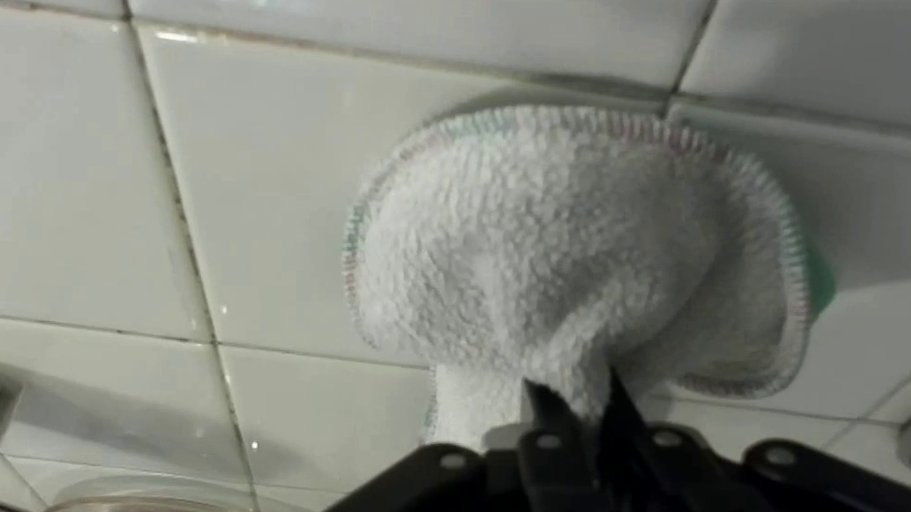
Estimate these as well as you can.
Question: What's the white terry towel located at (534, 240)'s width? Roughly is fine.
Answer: 6 cm.

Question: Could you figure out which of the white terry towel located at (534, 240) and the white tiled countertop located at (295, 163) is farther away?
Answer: The white tiled countertop.

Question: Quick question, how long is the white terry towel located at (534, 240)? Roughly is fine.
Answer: 10 cm.

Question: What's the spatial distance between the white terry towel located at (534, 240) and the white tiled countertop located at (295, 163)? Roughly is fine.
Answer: 6 cm.

